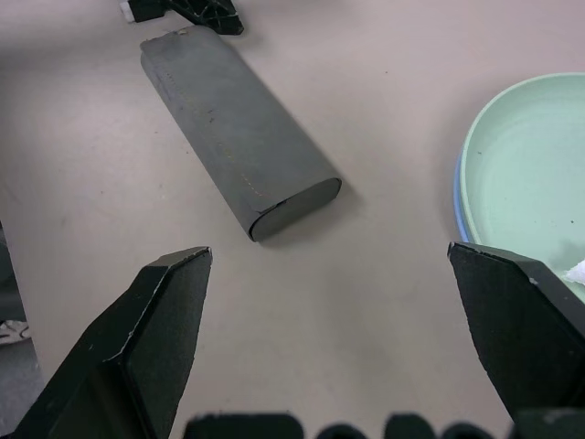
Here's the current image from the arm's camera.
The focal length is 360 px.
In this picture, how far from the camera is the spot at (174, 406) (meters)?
0.076 meters
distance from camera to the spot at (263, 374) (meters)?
0.181 meters
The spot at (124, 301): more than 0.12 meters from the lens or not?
no
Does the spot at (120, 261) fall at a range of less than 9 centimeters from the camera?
no
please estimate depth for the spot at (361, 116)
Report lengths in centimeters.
25.6 centimeters
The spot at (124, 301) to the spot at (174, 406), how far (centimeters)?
2.6 centimeters
